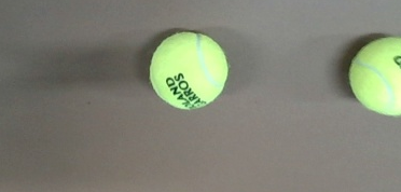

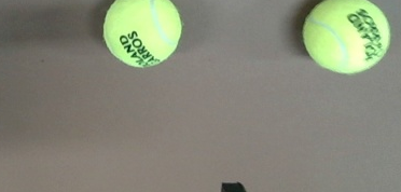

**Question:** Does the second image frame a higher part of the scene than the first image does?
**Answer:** no

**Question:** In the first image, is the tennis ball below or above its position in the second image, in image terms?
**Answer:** below

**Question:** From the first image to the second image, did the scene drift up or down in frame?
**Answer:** up

